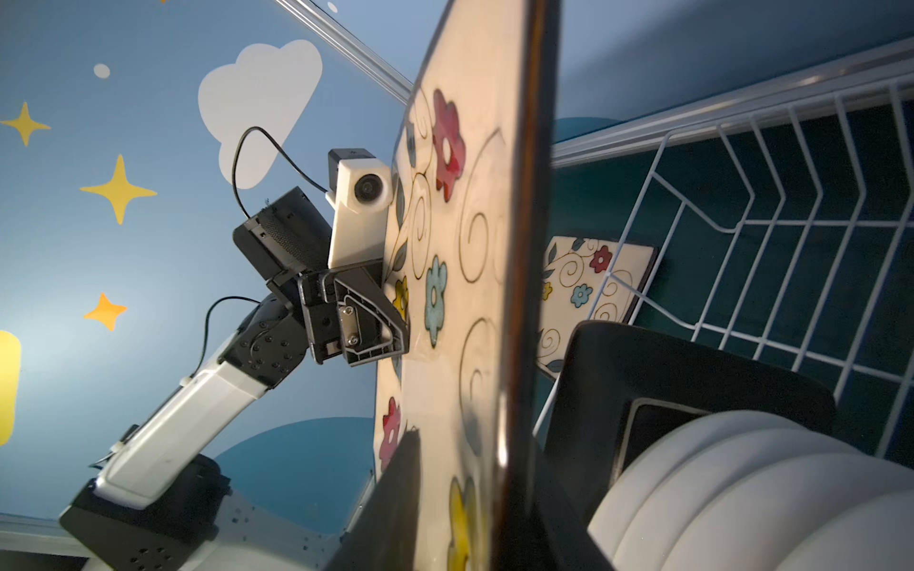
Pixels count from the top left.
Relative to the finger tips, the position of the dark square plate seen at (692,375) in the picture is higher.
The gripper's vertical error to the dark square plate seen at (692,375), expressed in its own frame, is 4.7 cm down.
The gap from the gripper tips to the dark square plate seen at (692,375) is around 16.3 cm.
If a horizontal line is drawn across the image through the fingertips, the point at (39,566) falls below it.
